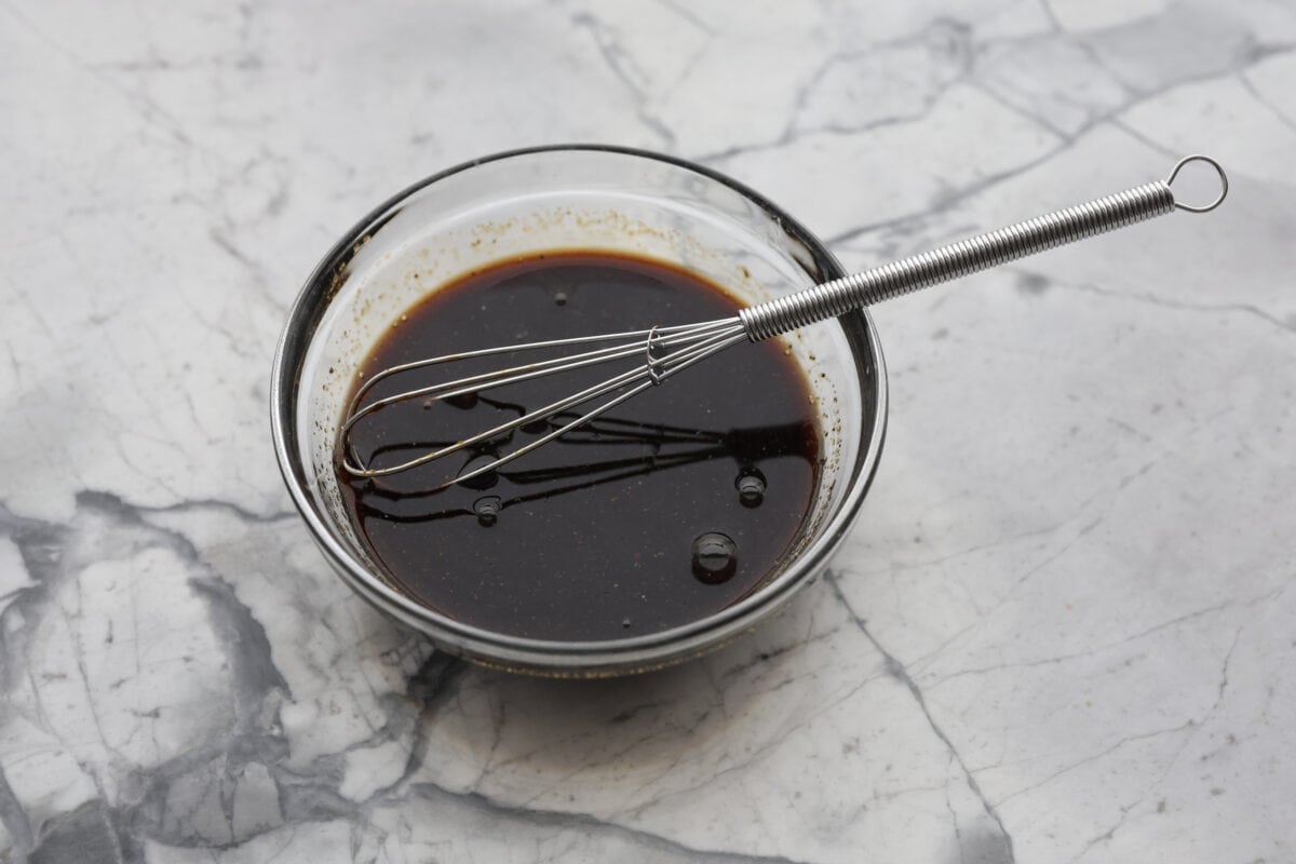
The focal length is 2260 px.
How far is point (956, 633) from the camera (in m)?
0.499
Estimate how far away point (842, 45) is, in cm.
60.0
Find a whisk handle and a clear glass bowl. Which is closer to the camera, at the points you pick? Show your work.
Whisk handle: at (972, 257), depth ≈ 46.6 cm
Clear glass bowl: at (551, 225), depth ≈ 53.8 cm
Comparison: 46.6 < 53.8
Answer: whisk handle
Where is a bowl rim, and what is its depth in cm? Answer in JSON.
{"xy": [539, 647], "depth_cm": 44.2}
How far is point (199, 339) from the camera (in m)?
0.543
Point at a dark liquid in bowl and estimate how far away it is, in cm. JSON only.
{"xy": [595, 482], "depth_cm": 49.1}
